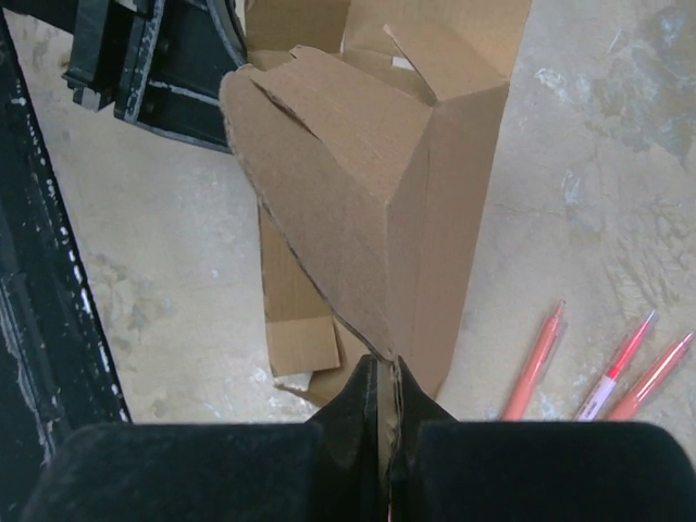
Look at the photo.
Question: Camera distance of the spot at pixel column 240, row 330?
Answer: 35.0 cm

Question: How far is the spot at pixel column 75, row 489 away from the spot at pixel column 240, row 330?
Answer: 32.3 cm

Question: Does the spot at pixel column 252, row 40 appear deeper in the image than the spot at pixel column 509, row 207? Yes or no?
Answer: No

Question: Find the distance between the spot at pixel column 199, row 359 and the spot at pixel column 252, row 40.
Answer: 23.1 cm

